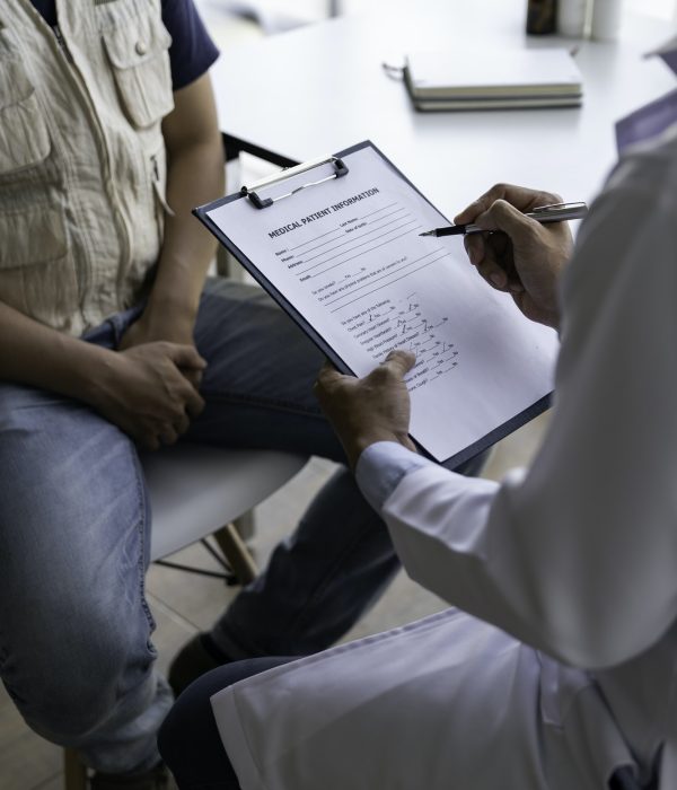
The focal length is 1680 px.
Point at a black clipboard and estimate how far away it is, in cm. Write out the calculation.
Location: (298, 316)
Edges: (254, 184), (491, 445)
Apparent size = sqrt((491 - 254)**2 + (445 - 184)**2) = 353 px
True size ~ 28.8 cm
Distance = focal length * true size / apparent size = 1680 * 28.8 / 353 = 137.1 cm
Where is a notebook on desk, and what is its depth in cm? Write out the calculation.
Location: (492, 78)
Edges: (404, 80), (580, 78)
Apparent size = sqrt((580 - 404)**2 + (80 - 78)**2) = 176 px
True size ~ 19.4 cm
Distance = focal length * true size / apparent size = 1680 * 19.4 / 176 = 185.2 cm
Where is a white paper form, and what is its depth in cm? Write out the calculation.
Location: (397, 296)
Edges: (269, 187), (526, 407)
Apparent size = sqrt((526 - 269)**2 + (407 - 187)**2) = 338 px
True size ~ 28.3 cm
Distance = focal length * true size / apparent size = 1680 * 28.3 / 338 = 140.7 cm
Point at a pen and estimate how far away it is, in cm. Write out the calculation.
Location: (536, 214)
Edges: (419, 235), (586, 208)
Apparent size = sqrt((586 - 419)**2 + (235 - 208)**2) = 169 px
True size ~ 14.3 cm
Distance = focal length * true size / apparent size = 1680 * 14.3 / 169 = 142.2 cm
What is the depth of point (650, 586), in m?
1.024
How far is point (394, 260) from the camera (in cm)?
142.8
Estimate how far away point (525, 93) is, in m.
1.840
